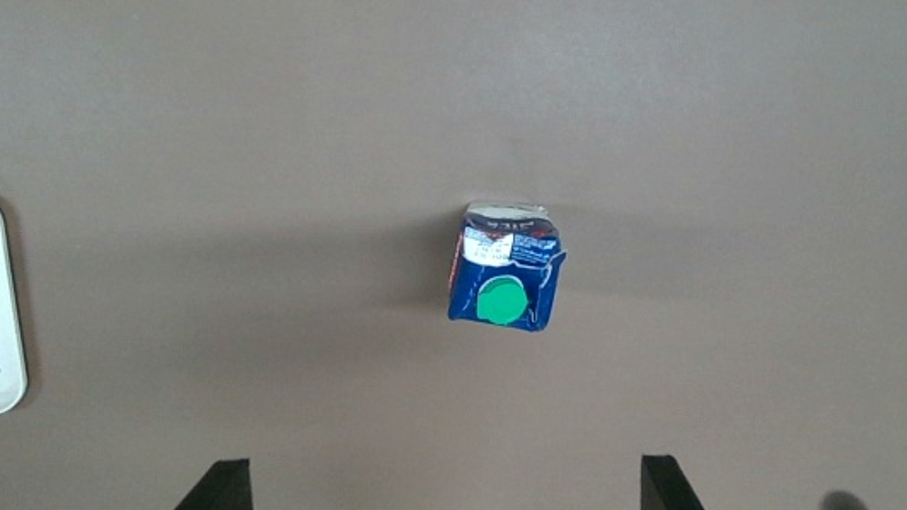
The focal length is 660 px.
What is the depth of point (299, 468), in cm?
66.7
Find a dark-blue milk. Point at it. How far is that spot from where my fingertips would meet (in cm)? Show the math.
Where the fingertips would meet: at (446, 468), depth ~ 16.4 cm
Dark-blue milk: at (505, 268), depth ~ 43.4 cm
Forward = object depth - fingertip depth = 43.4 - 16.4 = 27.0 cm
Right of the fingertips ~ 2.1 cm
Down from the fingertips ~ -3.3 cm
Distance = sqrt(forward**2 + right**2 + down**2) = sqrt(27.0**2 + 2.1**2 + (-3.3)**2) = 27.3 cm
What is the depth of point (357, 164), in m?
0.623
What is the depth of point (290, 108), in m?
0.615
